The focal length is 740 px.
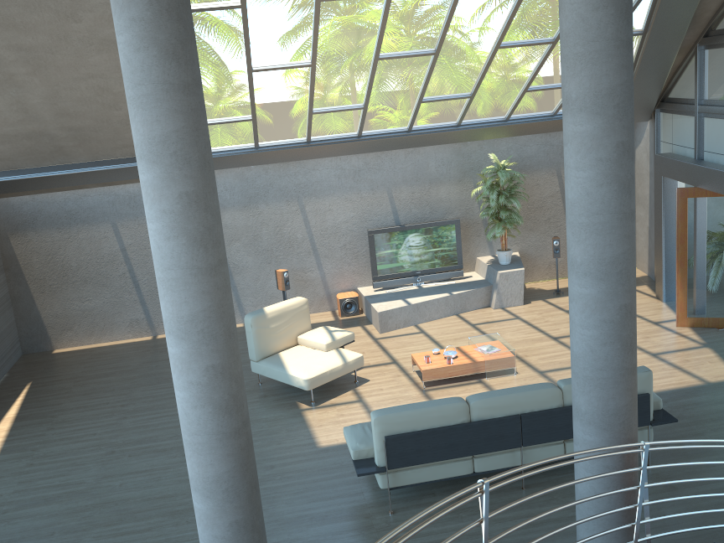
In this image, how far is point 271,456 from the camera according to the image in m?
7.93

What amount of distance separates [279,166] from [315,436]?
210 inches

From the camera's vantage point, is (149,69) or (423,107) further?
(423,107)

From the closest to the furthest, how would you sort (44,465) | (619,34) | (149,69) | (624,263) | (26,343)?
(149,69)
(619,34)
(624,263)
(44,465)
(26,343)

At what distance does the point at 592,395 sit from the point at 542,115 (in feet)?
25.6

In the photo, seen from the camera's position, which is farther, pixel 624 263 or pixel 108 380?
pixel 108 380

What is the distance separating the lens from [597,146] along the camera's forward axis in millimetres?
4010

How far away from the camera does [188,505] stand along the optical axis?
7122 millimetres

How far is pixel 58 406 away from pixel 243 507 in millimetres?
6623

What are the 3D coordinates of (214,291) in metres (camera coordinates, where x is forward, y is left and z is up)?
(3.86, 0.77, -0.10)

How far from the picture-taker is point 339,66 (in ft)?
29.7

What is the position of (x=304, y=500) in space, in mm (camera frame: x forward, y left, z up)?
(7009, 539, -2152)

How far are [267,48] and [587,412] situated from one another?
18.8 feet

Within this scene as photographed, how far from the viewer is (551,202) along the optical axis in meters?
13.1

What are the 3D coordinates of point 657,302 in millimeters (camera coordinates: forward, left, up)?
(11646, -4622, -478)

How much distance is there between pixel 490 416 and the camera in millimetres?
6658

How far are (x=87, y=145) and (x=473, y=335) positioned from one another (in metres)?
6.06

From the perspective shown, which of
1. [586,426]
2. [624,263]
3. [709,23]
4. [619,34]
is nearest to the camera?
[619,34]

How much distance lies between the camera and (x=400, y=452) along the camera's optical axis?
21.5 feet

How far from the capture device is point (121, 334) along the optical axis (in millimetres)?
12368

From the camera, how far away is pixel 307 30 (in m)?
8.18

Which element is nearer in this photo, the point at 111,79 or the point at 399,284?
the point at 111,79

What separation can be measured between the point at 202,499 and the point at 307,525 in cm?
270
